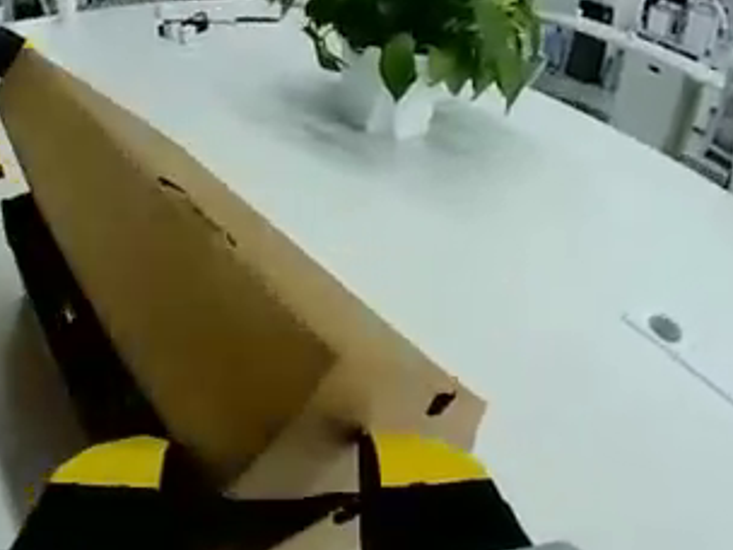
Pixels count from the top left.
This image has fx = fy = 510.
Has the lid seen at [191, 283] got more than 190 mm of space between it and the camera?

No

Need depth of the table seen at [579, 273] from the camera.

~49.7 cm

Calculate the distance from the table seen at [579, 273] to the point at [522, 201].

~13.9 cm

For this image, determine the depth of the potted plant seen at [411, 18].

~54.9 cm

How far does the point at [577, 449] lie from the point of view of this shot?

~32.3 cm

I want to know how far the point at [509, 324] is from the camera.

~42.0 cm

